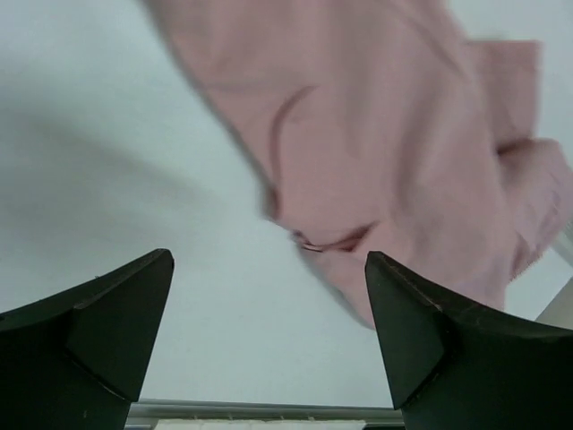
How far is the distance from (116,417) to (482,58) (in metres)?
0.435

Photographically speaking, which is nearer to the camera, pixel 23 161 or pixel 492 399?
pixel 492 399

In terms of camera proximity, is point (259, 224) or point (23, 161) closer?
point (23, 161)

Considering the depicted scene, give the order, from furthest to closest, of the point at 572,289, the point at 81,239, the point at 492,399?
1. the point at 572,289
2. the point at 81,239
3. the point at 492,399

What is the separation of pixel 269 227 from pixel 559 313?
2.632 feet

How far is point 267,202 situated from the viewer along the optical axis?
0.337m

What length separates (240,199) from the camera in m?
0.323

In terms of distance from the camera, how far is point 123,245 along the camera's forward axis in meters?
0.297

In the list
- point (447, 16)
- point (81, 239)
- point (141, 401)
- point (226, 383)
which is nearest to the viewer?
point (81, 239)

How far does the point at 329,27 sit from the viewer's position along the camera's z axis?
28.5 cm

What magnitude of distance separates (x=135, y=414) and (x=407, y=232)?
0.375m

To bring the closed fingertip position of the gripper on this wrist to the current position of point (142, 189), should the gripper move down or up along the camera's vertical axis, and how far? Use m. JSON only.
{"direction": "up", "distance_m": 0.040}

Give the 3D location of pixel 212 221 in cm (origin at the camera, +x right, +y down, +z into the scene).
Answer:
(-6.1, 0.3, 32.2)

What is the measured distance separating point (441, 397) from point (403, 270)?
4.4cm

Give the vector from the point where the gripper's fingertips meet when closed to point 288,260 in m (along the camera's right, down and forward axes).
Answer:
(0.015, 0.029, 0.233)

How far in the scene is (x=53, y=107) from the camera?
0.763 feet

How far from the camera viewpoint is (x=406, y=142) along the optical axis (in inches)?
14.51

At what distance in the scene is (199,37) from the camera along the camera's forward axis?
0.817 feet

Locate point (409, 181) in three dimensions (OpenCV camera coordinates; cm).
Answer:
(14.1, -4.0, 37.9)

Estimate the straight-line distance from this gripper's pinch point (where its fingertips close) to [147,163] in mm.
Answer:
170

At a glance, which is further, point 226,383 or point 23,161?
point 226,383

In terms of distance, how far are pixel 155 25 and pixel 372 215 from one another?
28.1 centimetres

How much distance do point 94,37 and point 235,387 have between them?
1.321ft

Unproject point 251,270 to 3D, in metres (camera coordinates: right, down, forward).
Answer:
(-0.030, 0.054, 0.367)

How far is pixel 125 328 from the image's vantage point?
10.9cm

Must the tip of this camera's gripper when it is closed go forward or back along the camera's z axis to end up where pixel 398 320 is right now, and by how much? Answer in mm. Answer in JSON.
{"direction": "back", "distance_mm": 41}

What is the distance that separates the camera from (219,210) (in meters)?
0.320
